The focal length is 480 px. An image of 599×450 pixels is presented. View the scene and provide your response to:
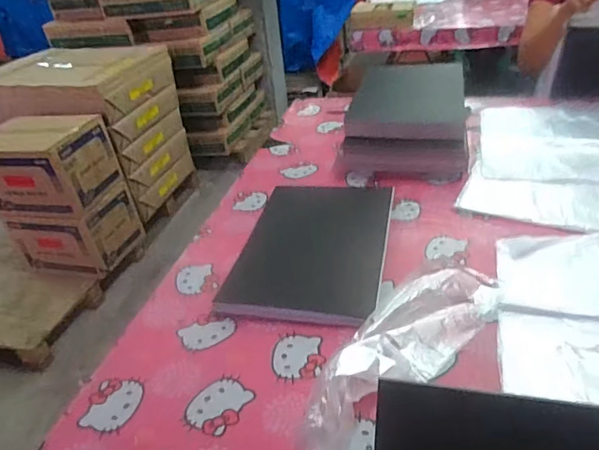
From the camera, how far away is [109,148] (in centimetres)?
226.8

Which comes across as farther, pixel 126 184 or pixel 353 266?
pixel 126 184

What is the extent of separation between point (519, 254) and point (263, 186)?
0.569 m

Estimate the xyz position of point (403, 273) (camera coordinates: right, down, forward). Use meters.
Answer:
(0.171, 0.080, 0.774)

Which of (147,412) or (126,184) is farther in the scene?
(126,184)

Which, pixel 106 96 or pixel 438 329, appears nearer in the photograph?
pixel 438 329

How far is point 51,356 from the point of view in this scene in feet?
6.367

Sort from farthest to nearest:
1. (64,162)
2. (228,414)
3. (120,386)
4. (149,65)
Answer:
(149,65) > (64,162) > (120,386) > (228,414)

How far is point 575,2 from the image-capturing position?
127.4 cm

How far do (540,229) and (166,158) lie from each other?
2.279 m

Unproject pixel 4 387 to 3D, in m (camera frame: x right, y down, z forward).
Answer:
(-1.154, 0.639, 1.858)

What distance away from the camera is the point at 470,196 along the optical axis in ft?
3.097

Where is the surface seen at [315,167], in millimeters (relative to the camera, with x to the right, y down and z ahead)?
(40, -135, 1151)

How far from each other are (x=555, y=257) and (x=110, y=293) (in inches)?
82.96

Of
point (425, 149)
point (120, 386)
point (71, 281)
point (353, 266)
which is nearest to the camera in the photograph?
point (120, 386)

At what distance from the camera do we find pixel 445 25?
225.0 centimetres

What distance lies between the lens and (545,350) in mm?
617

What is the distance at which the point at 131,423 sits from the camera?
0.599m

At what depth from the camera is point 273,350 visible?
673 mm

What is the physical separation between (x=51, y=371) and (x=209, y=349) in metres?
1.560

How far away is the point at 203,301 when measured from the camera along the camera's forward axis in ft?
2.565

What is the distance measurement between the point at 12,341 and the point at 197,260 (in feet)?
5.132

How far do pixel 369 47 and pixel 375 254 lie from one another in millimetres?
1724
